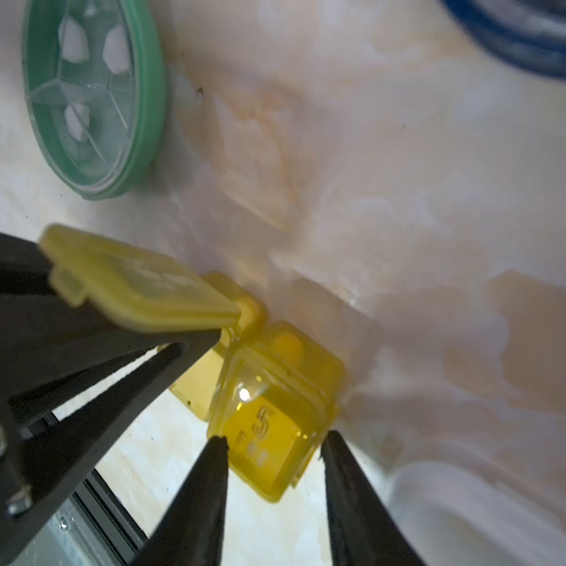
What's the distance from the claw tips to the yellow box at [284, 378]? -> about 2.3 centimetres
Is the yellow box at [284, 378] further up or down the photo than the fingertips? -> up
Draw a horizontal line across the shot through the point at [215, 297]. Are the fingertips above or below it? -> below
